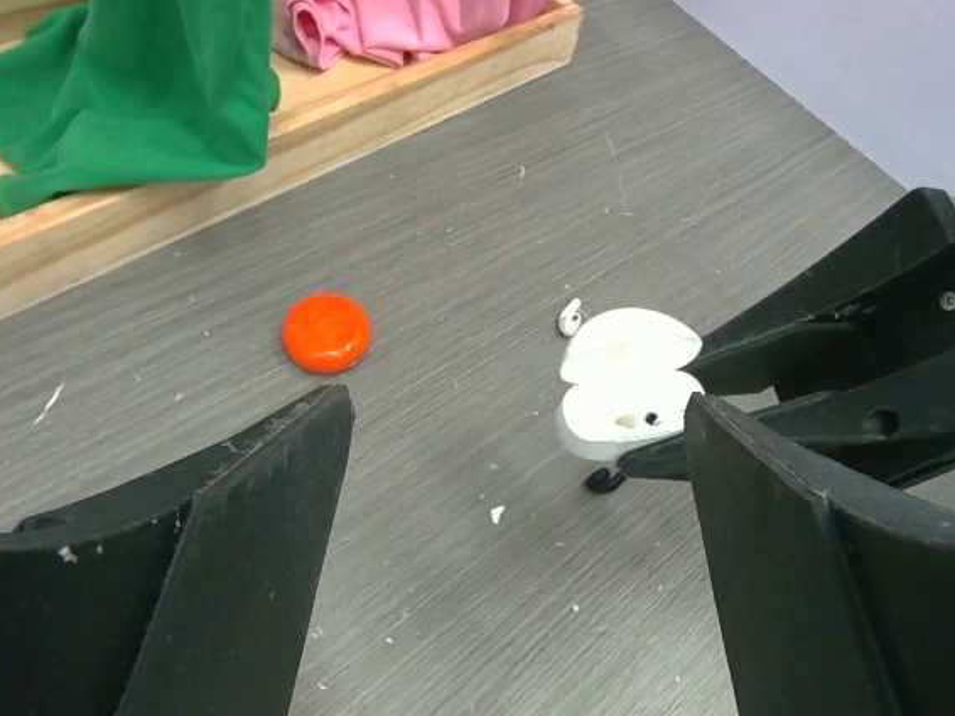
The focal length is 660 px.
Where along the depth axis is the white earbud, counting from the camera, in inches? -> The depth of the white earbud is 17.4 inches.
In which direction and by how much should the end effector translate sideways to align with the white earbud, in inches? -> Compared with the fingertips, the white earbud sits off to the side by 1.3 inches to the right.
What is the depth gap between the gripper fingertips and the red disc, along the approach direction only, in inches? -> Only counting the approach direction, the red disc is forward of the fingertip plane by 6.2 inches.
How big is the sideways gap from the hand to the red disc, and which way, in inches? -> Seen from the wrist camera, the red disc is offset from the fingertips by 4.4 inches to the left.
